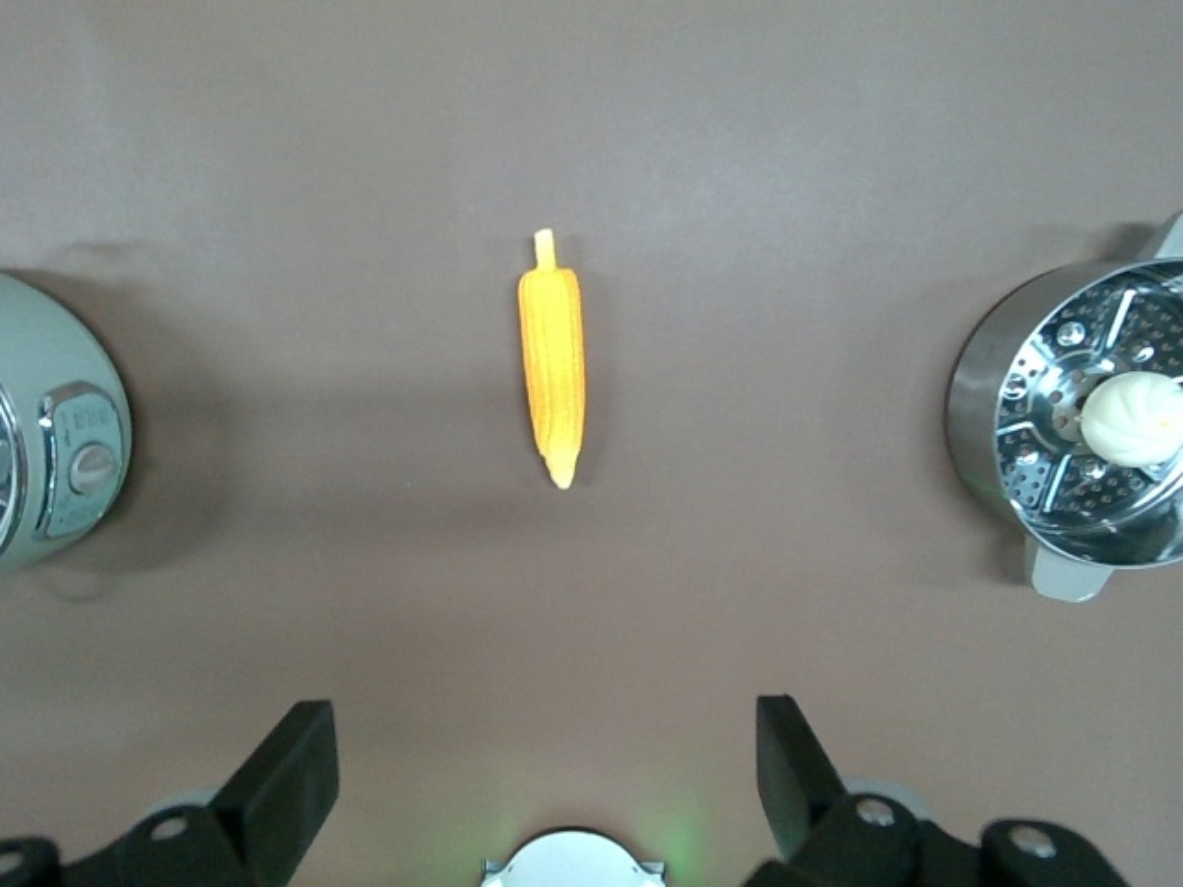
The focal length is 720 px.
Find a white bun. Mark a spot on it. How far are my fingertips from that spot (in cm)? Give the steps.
Where the fingertips would meet: at (548, 706), depth ≈ 16.4 cm
White bun: at (1132, 416), depth ≈ 56.3 cm
Forward = object depth - fingertip depth = 56.3 - 16.4 = 39.9 cm
Right of the fingertips ≈ 43.7 cm
Down from the fingertips ≈ -8.3 cm
Distance = √(forward² + right² + down²) = √(39.9² + 43.7² + (-8.3)²) = 59.8 cm
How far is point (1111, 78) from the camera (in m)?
0.543
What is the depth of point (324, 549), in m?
0.643
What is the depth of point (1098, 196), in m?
0.563
